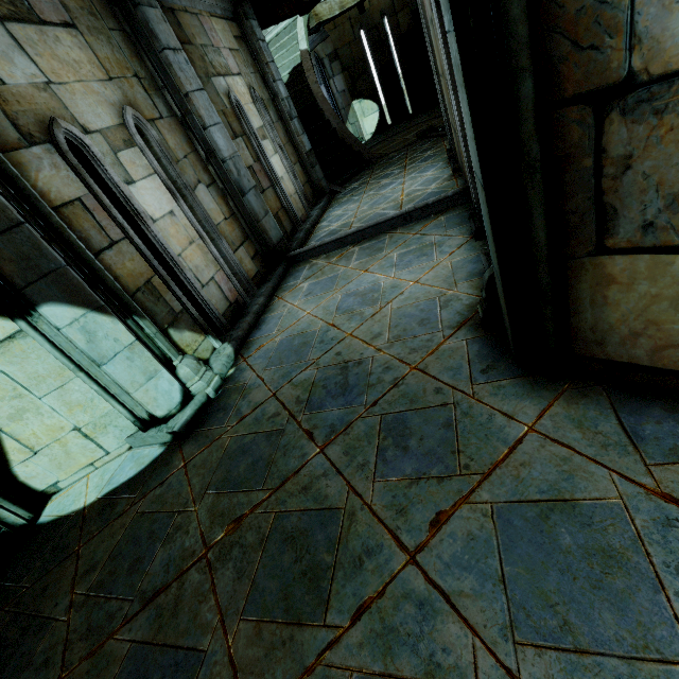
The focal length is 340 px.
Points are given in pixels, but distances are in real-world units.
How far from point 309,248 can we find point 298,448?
3918 millimetres

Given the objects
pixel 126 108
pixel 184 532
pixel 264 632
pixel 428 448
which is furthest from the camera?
pixel 126 108

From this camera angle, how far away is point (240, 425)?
300 cm

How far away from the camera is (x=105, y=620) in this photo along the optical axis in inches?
81.6

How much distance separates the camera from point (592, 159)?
1.29m

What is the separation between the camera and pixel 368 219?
606 cm

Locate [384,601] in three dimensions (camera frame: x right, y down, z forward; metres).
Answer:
(0.21, 1.19, 1.55)

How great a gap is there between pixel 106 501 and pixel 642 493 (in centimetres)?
374

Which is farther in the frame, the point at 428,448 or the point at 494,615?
the point at 428,448

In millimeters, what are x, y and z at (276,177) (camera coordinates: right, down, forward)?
(-1229, -3150, 6609)

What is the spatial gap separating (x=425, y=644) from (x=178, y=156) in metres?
5.18

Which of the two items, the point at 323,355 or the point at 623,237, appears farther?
the point at 323,355

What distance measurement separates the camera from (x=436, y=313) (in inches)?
121

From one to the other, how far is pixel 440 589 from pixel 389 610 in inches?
9.7

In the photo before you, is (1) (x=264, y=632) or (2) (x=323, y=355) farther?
(2) (x=323, y=355)

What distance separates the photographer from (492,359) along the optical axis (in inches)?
93.7

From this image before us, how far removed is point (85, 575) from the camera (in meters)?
2.41

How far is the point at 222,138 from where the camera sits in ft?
16.1

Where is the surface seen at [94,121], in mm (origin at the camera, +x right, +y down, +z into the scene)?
(-2402, -2141, 3334)

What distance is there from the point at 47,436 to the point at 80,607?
1606 mm

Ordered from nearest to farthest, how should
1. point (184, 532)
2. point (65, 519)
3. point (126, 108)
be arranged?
point (184, 532) < point (65, 519) < point (126, 108)

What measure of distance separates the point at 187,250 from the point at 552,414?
4.00m

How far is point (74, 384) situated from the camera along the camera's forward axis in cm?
302
